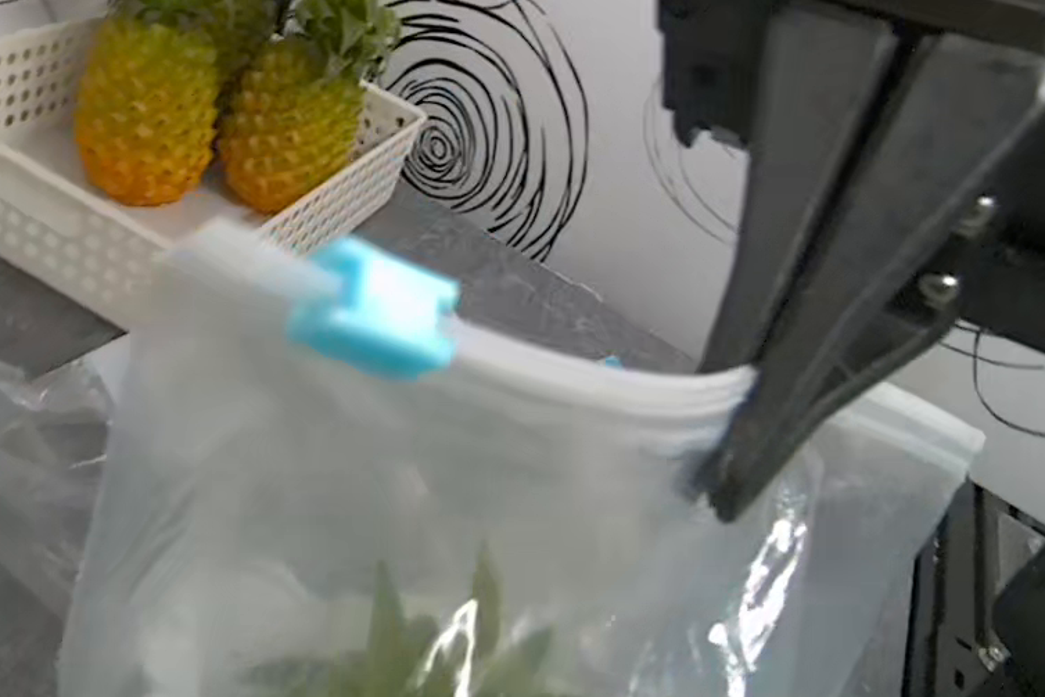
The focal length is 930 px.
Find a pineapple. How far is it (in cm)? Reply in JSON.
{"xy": [143, 106], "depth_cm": 65.0}
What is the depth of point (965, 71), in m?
0.149
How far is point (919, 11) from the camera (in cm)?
15.6
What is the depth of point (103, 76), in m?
0.650
